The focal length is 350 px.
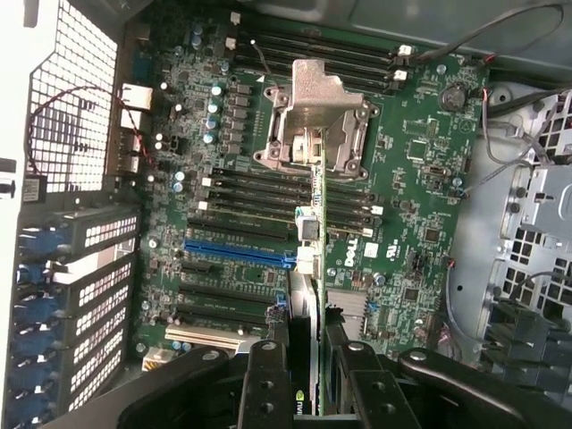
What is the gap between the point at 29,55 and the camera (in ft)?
0.55

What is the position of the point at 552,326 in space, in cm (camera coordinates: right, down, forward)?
(20.4, 8.2, 26.5)

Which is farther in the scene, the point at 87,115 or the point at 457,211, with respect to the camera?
the point at 457,211

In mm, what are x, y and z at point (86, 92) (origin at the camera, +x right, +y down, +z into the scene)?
(-131, -84, 230)

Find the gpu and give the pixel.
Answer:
(304, 308)

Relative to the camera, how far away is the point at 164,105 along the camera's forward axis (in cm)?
30.4

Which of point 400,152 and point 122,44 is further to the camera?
point 400,152

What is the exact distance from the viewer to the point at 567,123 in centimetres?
29.7

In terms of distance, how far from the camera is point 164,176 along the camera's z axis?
12.28 inches

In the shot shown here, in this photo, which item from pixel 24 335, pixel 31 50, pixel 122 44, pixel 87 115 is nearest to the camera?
pixel 31 50

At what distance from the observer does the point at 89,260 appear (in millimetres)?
234

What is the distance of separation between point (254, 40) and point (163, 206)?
0.17 m

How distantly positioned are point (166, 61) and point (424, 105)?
0.23m

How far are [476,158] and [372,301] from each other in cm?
16.5

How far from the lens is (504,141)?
0.33m

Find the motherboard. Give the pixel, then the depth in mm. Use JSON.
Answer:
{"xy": [411, 179], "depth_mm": 318}

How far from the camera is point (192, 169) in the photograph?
312mm

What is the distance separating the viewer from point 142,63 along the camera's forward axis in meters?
0.30

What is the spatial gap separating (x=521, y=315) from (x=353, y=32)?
0.26 metres
